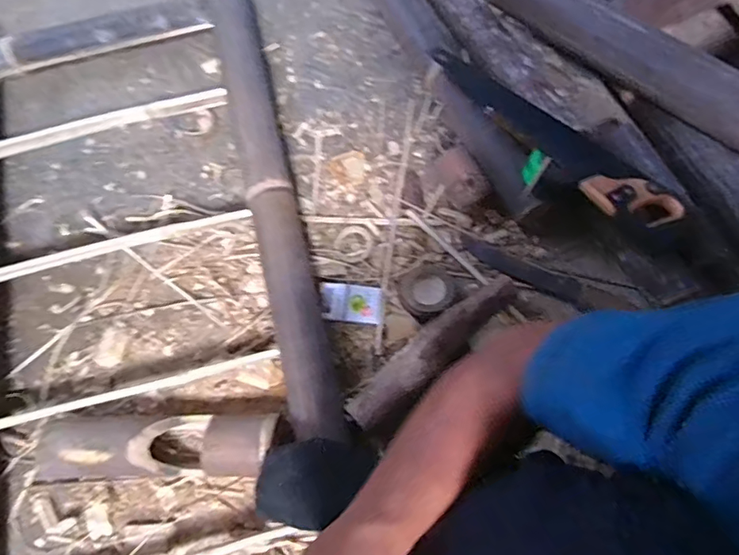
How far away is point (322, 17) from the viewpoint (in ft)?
2.947

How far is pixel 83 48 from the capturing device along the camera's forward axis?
2.752 ft

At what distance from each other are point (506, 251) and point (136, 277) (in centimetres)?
57.9

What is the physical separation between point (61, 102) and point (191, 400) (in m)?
0.578

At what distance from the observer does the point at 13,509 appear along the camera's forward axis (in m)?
0.652

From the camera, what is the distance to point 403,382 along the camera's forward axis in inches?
25.30

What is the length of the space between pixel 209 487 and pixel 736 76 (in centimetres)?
86.7

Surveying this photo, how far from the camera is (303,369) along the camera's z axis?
24.88 inches

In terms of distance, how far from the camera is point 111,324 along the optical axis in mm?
735

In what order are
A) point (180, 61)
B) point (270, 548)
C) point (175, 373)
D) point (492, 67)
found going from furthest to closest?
point (180, 61), point (492, 67), point (175, 373), point (270, 548)

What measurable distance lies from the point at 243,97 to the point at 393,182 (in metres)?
0.269

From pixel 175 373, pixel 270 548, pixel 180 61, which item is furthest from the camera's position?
pixel 180 61

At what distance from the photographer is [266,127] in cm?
75.4

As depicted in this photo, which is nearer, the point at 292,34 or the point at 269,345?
the point at 269,345

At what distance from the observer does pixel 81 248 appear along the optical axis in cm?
76.9

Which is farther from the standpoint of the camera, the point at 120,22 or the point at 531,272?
the point at 120,22

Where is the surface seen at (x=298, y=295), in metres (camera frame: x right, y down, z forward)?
(-0.096, 0.024, 0.657)

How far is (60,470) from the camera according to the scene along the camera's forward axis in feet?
2.107

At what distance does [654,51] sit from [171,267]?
29.87 inches

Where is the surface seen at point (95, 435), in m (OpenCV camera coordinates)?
(-0.362, 0.209, 0.640)

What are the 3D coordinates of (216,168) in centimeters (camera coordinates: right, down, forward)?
(-25.7, -18.3, 81.1)

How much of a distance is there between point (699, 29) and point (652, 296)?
0.530m
